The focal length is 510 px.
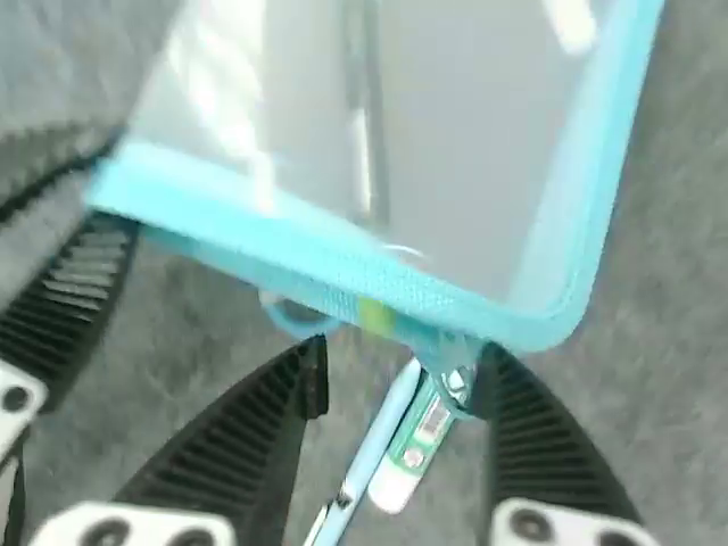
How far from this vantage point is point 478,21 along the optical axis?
0.20 metres

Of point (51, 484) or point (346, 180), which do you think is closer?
point (346, 180)

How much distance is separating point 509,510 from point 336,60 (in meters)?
0.17

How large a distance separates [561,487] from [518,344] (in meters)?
0.06

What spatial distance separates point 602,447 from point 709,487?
0.06 meters

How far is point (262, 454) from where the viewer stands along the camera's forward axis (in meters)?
0.09

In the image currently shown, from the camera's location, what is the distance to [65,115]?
20.2 centimetres

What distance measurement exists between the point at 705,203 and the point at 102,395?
280 millimetres

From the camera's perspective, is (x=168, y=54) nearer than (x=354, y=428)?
Yes

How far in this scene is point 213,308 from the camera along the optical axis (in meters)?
0.23

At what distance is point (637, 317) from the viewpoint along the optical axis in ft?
0.77

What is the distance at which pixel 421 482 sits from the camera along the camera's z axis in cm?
25.0

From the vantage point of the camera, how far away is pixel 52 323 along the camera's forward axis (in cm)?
12.5

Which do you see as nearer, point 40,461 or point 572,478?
point 572,478

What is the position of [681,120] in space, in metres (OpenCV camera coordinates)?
(0.126, -0.063, 0.212)

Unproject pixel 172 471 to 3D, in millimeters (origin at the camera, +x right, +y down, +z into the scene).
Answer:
(-33, 32, 84)

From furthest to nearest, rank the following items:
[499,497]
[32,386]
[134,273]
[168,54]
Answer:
[134,273] → [168,54] → [32,386] → [499,497]

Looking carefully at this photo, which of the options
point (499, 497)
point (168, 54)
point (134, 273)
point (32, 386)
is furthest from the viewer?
point (134, 273)

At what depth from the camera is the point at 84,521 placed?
7.2 centimetres

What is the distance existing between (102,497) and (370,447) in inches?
5.19

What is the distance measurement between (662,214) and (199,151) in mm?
194

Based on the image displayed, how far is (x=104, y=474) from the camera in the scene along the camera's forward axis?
24.4 cm

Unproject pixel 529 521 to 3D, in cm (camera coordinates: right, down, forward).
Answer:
(2.3, 3.7, 7.7)
